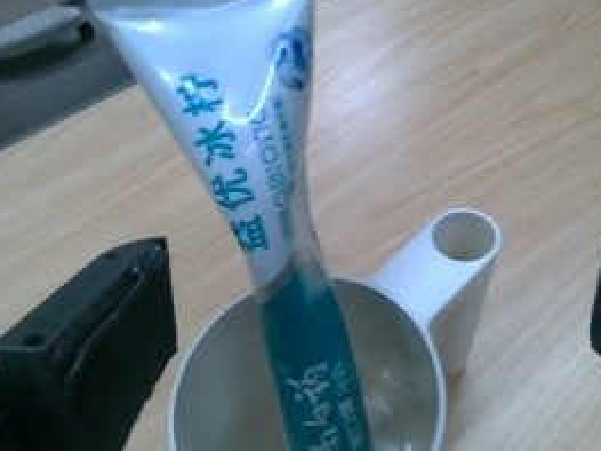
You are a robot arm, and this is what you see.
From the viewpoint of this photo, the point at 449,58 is 37 centimetres away.
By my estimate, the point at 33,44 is 171 centimetres from the camera.
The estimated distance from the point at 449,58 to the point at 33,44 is 174 centimetres.
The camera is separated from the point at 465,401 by 22 centimetres.
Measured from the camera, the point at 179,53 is 10 centimetres away.
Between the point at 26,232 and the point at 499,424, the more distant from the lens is the point at 26,232.
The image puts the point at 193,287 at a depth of 28 centimetres.
